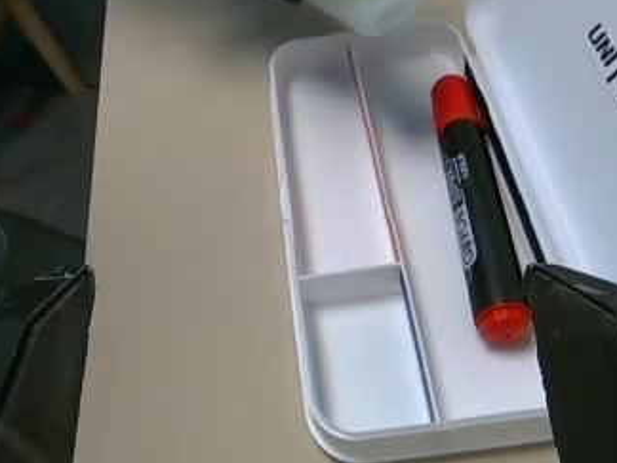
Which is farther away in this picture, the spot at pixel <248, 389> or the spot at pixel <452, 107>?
the spot at pixel <452, 107>
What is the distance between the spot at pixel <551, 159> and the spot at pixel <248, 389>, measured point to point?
around 0.133 metres
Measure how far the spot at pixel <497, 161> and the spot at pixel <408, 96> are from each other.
around 0.055 metres
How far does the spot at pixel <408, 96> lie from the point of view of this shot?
around 0.325 metres
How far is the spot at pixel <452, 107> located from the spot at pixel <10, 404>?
around 0.244 metres
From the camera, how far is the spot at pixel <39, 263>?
around 0.504 metres
